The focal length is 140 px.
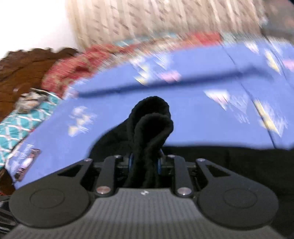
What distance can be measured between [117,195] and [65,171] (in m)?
0.040

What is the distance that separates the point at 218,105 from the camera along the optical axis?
0.358 meters

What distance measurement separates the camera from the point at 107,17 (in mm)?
1169

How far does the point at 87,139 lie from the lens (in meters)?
0.404

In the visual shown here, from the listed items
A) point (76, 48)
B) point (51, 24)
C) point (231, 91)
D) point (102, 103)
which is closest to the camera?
point (231, 91)

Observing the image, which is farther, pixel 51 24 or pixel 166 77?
pixel 51 24

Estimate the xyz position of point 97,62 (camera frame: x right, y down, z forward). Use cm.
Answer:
(-34.3, -42.5, 93.3)

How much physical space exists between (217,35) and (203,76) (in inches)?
19.55

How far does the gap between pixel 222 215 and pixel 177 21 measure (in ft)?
4.708

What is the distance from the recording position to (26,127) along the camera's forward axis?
0.606 meters

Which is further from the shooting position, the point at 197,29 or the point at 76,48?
the point at 76,48

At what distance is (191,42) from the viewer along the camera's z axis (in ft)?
2.306

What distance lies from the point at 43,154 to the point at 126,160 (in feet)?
1.551

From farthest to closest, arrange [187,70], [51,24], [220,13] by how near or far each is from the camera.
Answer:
[51,24] > [220,13] > [187,70]

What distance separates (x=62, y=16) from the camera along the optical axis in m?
1.109

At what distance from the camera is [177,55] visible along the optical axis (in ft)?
1.913

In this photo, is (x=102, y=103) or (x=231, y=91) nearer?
(x=231, y=91)

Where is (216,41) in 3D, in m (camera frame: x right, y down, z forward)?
(0.439, -0.458, 0.638)

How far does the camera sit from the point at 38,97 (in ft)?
2.289

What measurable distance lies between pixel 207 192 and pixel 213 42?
842 millimetres

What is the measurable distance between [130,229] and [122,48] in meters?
1.349

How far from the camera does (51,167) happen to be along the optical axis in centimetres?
32.9

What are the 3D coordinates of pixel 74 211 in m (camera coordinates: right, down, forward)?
(-0.027, 0.037, 0.040)
